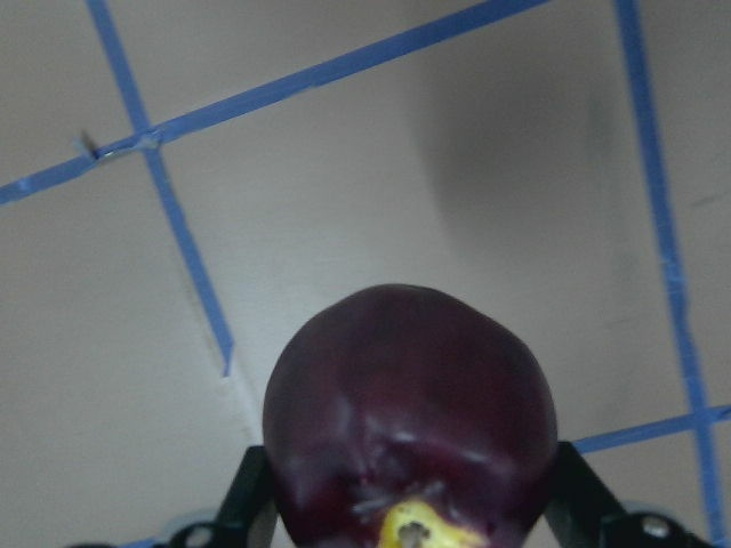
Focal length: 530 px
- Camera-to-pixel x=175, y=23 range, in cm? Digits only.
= 26.3
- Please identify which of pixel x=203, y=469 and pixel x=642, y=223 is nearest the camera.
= pixel x=642, y=223
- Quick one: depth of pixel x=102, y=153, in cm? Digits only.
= 28.5
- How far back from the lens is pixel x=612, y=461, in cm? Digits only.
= 30.5
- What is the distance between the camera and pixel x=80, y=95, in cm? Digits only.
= 27.7
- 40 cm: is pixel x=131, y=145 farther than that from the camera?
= no
